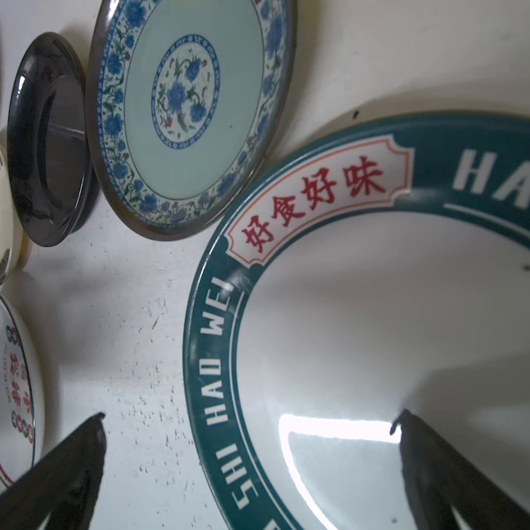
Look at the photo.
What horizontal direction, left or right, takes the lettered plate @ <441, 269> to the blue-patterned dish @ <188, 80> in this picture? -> left
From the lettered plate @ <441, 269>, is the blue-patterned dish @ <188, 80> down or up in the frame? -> up
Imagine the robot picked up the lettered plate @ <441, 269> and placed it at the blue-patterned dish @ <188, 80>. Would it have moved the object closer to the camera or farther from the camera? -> farther
